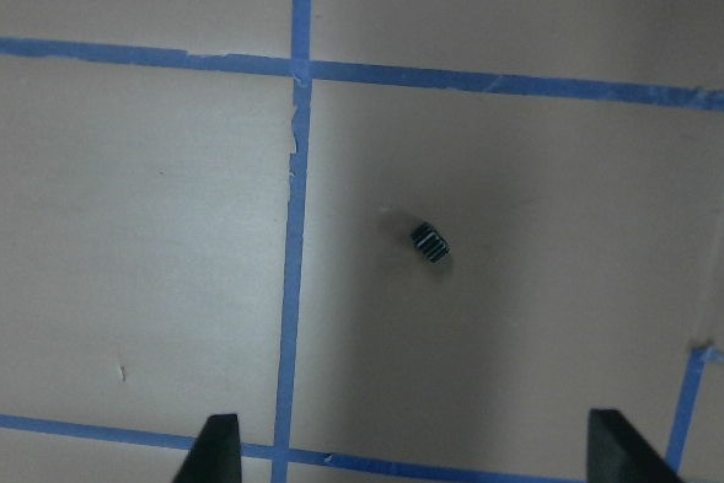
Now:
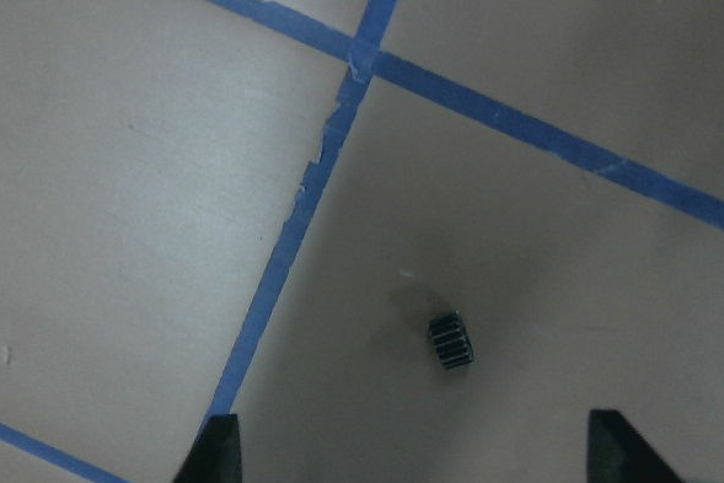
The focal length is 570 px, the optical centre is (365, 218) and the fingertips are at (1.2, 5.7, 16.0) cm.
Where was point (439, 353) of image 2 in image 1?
[426, 254]
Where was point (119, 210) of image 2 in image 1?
[171, 235]
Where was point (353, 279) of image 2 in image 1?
[348, 226]
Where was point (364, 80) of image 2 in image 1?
[307, 84]
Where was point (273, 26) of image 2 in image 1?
[235, 70]
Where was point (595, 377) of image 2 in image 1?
[544, 237]
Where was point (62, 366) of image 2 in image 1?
[164, 368]
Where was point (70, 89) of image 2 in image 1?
[111, 160]
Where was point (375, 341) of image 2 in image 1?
[379, 265]
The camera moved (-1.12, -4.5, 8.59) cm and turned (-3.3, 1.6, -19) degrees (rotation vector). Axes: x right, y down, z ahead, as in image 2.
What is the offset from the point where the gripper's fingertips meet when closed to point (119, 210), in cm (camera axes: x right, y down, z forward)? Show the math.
In image 1: (171, 235)
Lens distortion: small
Without the rotation = (171, 235) rotated by (3.3, -1.6, 19) degrees = (163, 135)
Shift in y = 135 - 210 = -75 px
Pixels from centre = 135 - 218 = -83 px
Depth = (focal length · move down - pixels from centre · move ahead) / shift = (570 · (-4.5) - (-83) · 8.59) / (-75) = (-2565 - (-712.97)) / (-75) = -1852.03 / (-75) = 24.7 cm
Right of the camera = (x - centre x) · depth / focal length = (119 - 365) · 24.7 / 570 = -10.7 cm
Down from the camera = (y - centre y) · depth / focal length = (210 - 218) · 24.7 / 570 = -0.3 cm
Offset = (right, down, depth) - fingertips = (-10.7, -0.3, 24.7) - (1.2, 5.7, 16.0) = (-11.9, -6.0, 8.7) cm
Between the fingers? no
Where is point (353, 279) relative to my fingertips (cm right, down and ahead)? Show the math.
In image 1: (348, 226)
Lens distortion: small
Without the rotation = (348, 226) rotated by (3.3, -1.6, 19) degrees = (336, 185)
Shift in y = 185 - 279 = -94 px
Pixels from centre = 185 - 218 = -33 px
Depth = (focal length · move down - pixels from centre · move ahead) / shift = (570 · (-4.5) - (-33) · 8.59) / (-94) = (-2565 - (-283.47)) / (-94) = -2281.53 / (-94) = 24.3 cm
Right of the camera = (x - centre x) · depth / focal length = (353 - 365) · 24.3 / 570 = -0.5 cm
Down from the camera = (y - centre y) · depth / focal length = (279 - 218) · 24.3 / 570 = 2.6 cm
Offset = (right, down, depth) - fingertips = (-0.5, 2.6, 24.3) - (1.2, 5.7, 16.0) = (-1.7, -3.1, 8.3) cm
Between the fingers? no
